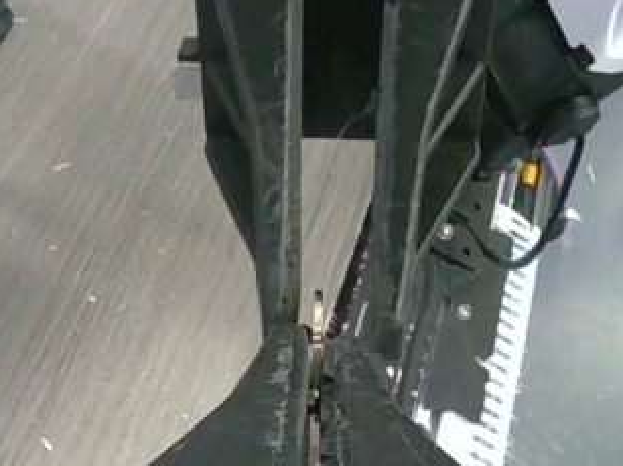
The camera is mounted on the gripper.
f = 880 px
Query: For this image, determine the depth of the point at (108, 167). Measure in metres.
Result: That's 0.493 metres.
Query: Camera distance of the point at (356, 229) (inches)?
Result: It's 22.0 inches away.
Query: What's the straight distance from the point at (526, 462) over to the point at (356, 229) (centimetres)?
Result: I get 18.1 centimetres.
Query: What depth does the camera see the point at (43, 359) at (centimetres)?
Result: Depth: 43.0 centimetres.
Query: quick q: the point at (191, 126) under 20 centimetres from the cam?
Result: Nope.
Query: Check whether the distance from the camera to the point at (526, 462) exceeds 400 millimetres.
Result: Yep.
